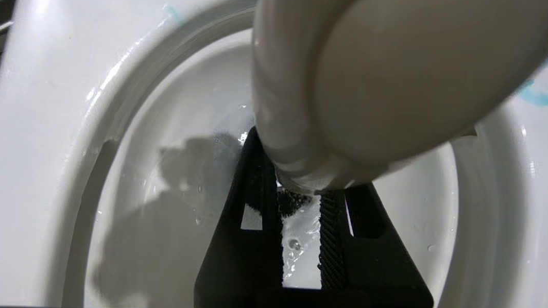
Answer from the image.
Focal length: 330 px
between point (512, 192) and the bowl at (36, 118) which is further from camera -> point (512, 192)
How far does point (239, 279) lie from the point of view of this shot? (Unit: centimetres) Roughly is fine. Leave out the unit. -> 7
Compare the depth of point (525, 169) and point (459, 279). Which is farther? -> point (459, 279)
